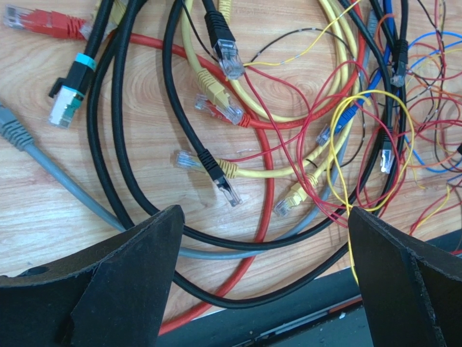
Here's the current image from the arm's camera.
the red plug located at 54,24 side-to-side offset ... Left: 4.9 inches.
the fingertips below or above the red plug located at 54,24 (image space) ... Below.
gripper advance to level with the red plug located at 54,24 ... 4.0 inches.
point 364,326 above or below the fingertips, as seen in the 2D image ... Below.
